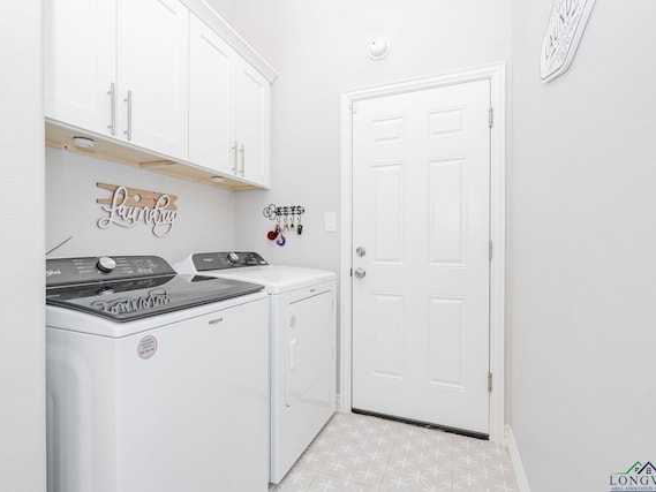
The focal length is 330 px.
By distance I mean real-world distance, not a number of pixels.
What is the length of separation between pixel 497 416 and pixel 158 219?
2290 mm

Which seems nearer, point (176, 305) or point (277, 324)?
point (176, 305)

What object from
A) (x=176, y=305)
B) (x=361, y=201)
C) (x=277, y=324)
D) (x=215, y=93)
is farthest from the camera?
(x=361, y=201)

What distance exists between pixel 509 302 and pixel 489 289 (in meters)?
0.13

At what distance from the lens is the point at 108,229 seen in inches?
63.8

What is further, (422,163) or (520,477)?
(422,163)

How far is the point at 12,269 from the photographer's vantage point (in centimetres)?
79

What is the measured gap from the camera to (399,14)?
7.09 ft

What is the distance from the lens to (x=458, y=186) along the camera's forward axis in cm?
205

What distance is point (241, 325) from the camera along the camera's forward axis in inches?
51.2

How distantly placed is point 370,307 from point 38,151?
1869 mm

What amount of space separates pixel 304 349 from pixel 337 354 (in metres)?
0.60

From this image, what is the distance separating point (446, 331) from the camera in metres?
2.08

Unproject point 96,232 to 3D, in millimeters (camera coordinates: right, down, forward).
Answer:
(-1114, -67, 1559)

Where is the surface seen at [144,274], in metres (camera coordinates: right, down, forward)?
(-0.88, 0.14, 1.57)

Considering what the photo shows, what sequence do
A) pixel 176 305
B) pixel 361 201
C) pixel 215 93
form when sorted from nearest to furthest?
pixel 176 305 → pixel 215 93 → pixel 361 201

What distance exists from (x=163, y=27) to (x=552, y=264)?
74.2 inches

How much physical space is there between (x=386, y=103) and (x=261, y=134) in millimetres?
884

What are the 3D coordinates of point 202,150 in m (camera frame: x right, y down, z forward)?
(-0.68, -0.52, 1.77)

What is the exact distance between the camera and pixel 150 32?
143 cm

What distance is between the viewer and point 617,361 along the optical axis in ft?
2.31

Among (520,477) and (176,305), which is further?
(520,477)

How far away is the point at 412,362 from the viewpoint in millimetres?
2152
